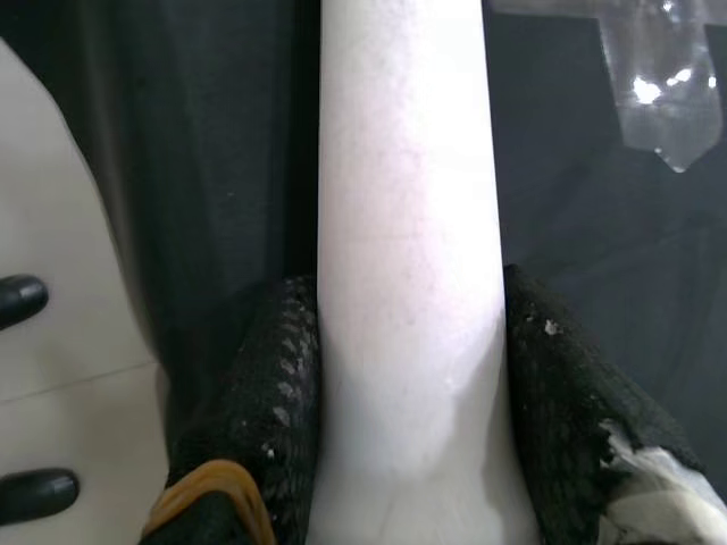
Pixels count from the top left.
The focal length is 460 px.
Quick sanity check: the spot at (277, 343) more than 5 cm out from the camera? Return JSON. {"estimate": true}
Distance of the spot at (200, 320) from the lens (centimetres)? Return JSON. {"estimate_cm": 10.6}
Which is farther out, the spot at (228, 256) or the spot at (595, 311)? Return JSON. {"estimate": "spot at (595, 311)"}
